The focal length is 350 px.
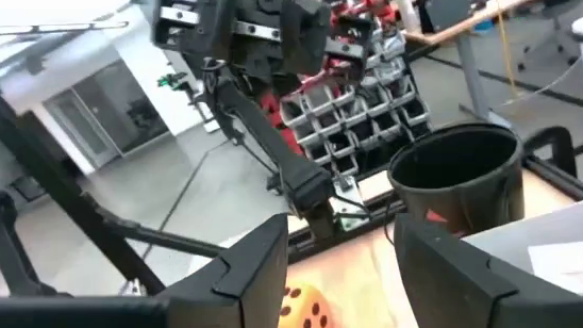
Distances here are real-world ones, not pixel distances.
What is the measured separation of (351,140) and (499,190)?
1.842 metres

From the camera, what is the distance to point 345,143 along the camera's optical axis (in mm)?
2280

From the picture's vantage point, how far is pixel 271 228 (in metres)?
0.091

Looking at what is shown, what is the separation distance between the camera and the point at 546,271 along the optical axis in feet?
1.037

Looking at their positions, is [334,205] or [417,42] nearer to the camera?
[334,205]

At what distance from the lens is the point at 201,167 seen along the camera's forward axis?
454.7cm

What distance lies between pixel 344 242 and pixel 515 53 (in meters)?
3.352

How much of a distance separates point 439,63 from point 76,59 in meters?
4.595

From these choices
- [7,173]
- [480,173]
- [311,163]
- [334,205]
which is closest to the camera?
[480,173]

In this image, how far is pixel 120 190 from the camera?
471.2 cm

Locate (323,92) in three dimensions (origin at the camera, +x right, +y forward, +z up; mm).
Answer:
(210, 2186, 457)

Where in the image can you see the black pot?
(460, 177)

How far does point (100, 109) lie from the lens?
485.1 cm

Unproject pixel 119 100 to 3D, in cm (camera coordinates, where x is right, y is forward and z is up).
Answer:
(-239.5, 488.6, 88.4)

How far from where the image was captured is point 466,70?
2.275 metres

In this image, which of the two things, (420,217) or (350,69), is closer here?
(350,69)

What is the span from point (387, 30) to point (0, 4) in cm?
372.5

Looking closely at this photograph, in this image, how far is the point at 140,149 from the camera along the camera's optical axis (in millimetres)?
5330
